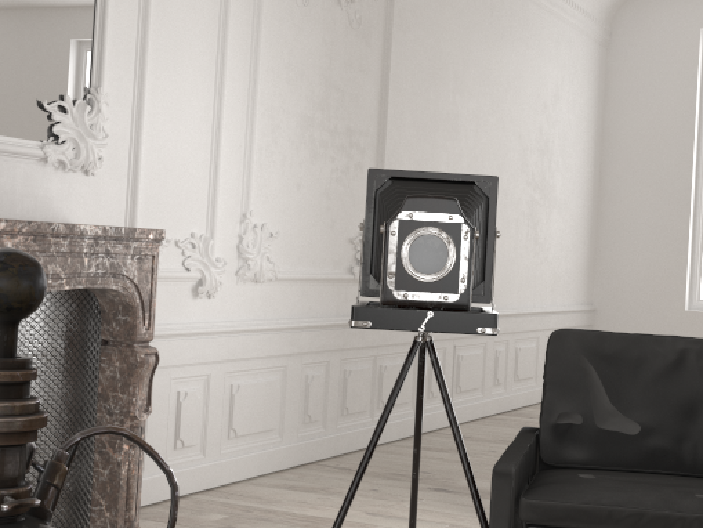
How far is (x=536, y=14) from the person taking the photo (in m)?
9.71

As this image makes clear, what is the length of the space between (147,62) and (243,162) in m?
0.91

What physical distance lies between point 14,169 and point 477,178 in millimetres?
1771

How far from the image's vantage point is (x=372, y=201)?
15.4 feet

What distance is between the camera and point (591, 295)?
11428mm

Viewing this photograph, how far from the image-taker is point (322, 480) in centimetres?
644

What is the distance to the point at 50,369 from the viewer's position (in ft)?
16.2

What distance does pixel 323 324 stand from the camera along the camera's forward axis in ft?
22.7

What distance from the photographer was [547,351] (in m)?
4.41

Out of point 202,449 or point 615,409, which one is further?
point 202,449

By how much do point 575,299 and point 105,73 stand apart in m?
6.63

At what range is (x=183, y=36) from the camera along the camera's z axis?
5.70 metres

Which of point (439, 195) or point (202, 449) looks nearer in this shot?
point (439, 195)

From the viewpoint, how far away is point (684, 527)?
11.4 feet

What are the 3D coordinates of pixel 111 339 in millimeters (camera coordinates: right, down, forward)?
(-917, 288, 4851)

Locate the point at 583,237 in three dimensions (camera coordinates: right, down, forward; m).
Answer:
(2.14, -0.25, 11.11)

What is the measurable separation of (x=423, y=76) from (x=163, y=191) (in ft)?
9.13

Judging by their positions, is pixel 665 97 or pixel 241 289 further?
pixel 665 97

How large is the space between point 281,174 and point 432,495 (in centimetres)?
184

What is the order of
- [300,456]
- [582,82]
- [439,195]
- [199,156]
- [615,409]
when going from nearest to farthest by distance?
[615,409] → [439,195] → [199,156] → [300,456] → [582,82]

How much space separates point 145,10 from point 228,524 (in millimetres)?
2252

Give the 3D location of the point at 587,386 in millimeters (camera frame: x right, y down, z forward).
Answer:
(840, 437, 4299)

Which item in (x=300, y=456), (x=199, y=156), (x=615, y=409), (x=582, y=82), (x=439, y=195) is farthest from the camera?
(x=582, y=82)
